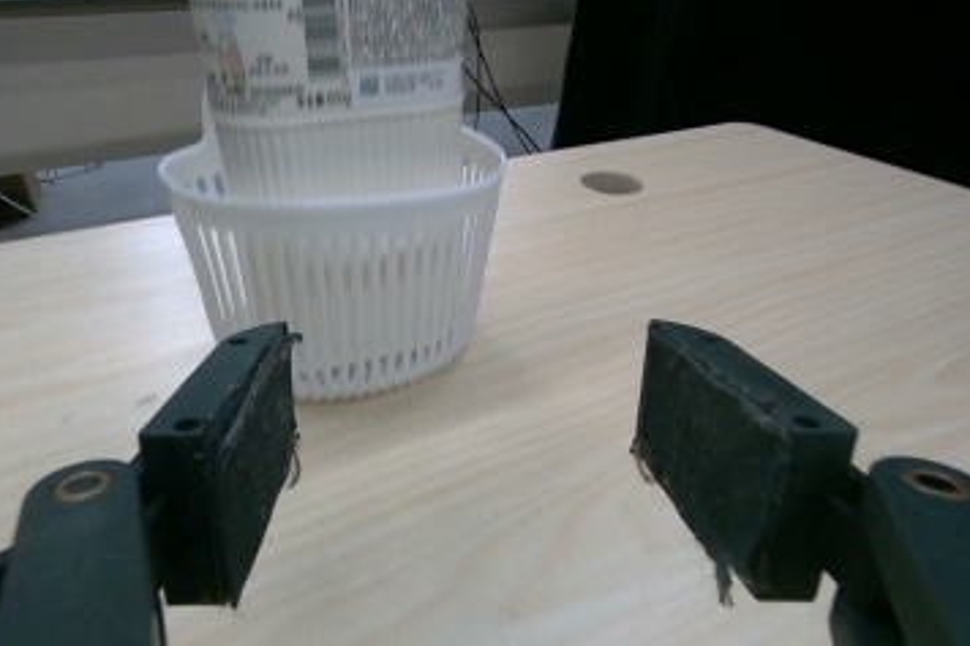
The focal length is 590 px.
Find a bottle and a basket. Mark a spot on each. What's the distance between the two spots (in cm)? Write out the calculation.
Bottle: at (331, 55), depth ≈ 21.0 cm
Basket: at (350, 271), depth ≈ 22.6 cm
Offset in the image plane ≈ 7.6 cm
Depth offset = 22.6 - 21.0 = 1.6 cm
Total distance = sqrt(offset in the image plane^2 + depth offset^2) = sqrt(7.6^2 + 1.6^2) = 7.8 cm
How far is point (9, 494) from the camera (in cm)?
22.3
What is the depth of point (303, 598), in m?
0.191
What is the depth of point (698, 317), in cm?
33.5
